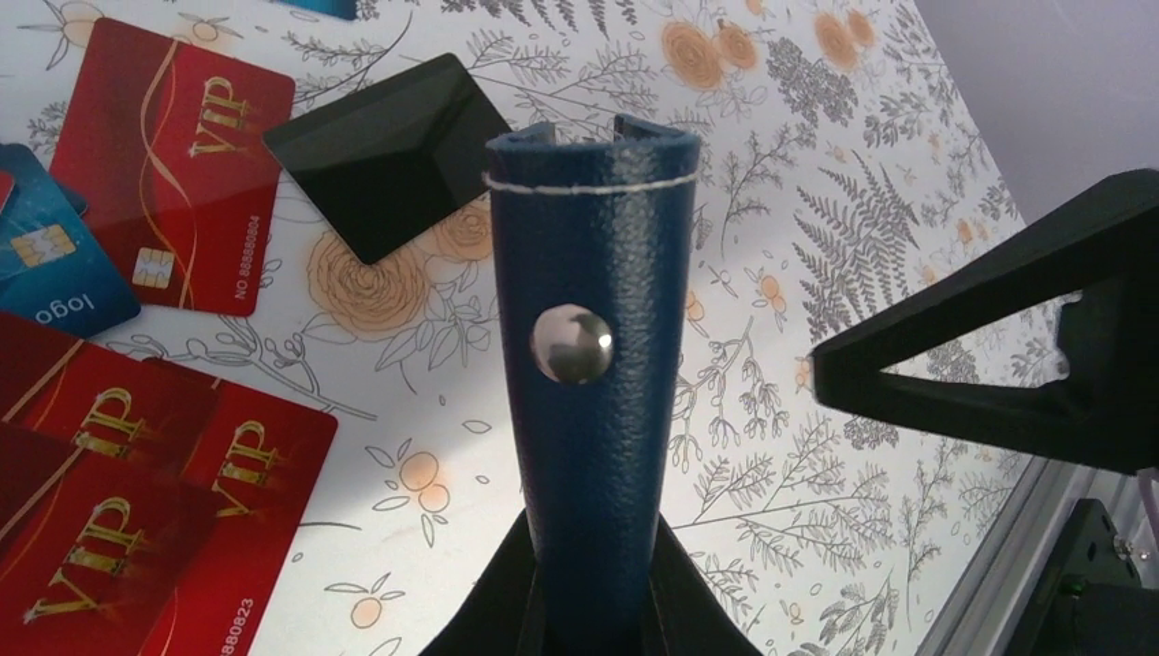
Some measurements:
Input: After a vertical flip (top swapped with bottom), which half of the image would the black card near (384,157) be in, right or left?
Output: Left.
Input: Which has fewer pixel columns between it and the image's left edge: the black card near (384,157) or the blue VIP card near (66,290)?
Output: The blue VIP card.
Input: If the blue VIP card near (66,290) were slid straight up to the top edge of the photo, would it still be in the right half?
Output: No.
